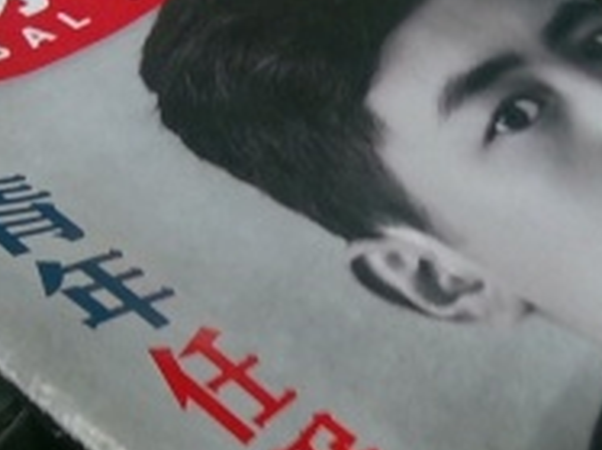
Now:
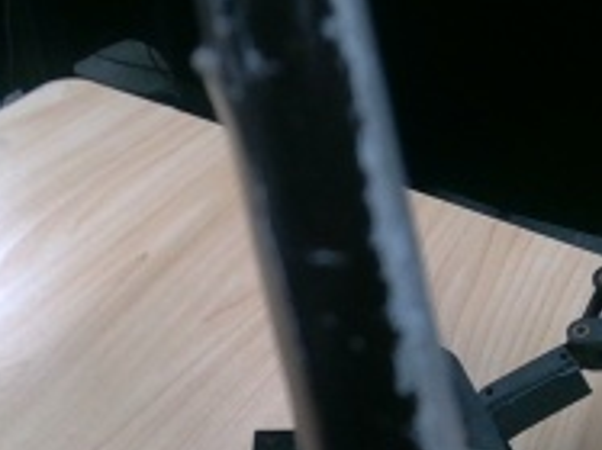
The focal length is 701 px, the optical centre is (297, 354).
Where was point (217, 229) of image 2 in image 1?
out of view
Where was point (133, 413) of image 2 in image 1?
out of view
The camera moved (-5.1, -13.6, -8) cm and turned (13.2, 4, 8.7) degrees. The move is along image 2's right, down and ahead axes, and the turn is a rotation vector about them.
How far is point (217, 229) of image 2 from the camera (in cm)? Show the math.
Same point in image 1: out of view, so can't triangulate
Depth ~ 40.2 cm
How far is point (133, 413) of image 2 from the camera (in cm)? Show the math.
Same point in image 1: out of view, so can't triangulate
Depth ~ 31.1 cm
